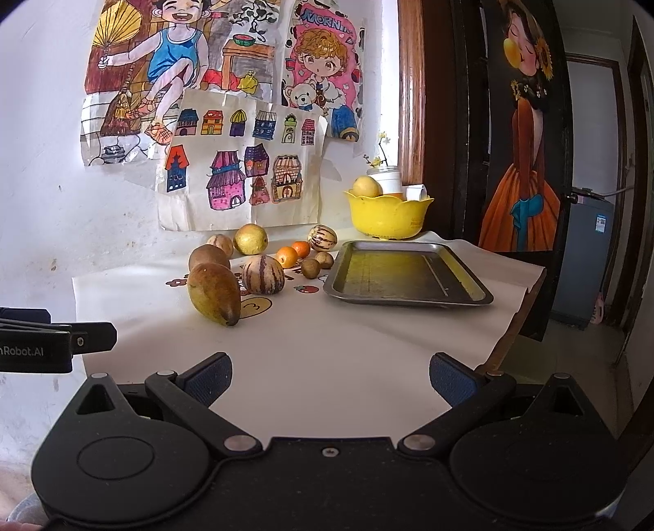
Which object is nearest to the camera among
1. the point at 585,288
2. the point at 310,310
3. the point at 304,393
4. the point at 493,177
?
the point at 304,393

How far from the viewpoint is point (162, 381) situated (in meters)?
0.077

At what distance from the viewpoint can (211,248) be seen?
0.378m

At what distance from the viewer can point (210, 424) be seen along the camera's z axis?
0.061 metres

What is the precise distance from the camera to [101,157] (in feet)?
1.145

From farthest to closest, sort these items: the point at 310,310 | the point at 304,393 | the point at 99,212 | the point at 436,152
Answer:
the point at 436,152 → the point at 99,212 → the point at 310,310 → the point at 304,393

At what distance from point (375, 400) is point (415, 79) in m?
0.788

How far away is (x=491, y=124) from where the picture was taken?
83.9cm

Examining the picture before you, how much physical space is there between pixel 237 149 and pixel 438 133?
555 millimetres

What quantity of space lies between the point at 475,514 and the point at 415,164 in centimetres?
79.9

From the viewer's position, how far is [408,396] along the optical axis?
0.645 feet

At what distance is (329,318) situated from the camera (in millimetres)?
308

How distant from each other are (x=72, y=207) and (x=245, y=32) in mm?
451

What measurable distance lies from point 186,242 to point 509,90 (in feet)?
3.814

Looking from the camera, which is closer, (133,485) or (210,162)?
(133,485)

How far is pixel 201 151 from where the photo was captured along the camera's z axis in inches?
18.42

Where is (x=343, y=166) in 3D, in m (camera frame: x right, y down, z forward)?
(0.034, -0.287, 0.726)

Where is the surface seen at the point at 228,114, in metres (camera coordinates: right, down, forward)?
(-0.184, -0.303, 0.473)

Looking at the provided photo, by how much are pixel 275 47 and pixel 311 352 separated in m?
0.608

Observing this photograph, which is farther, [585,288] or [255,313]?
[585,288]

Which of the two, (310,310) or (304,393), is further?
(310,310)

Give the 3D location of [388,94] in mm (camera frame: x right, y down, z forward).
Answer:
(160, -515, 716)

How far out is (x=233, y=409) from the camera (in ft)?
0.585
